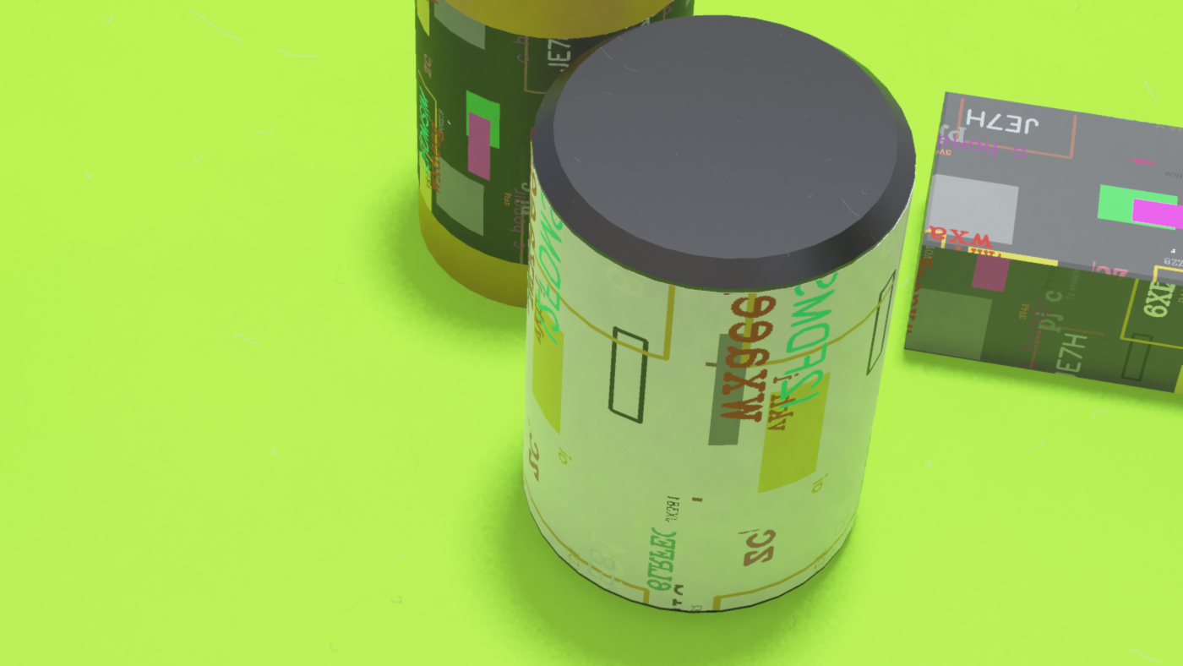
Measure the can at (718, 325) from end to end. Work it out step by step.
Real span ≈ 12.6 cm
Opposite edges: (711, 612), (727, 15)
Apparent span = sqrt((727 - 711)^2 + (612 - 15)^2) = 597 px
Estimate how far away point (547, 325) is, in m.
0.559
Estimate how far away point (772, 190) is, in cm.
53.2
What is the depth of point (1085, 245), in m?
0.626
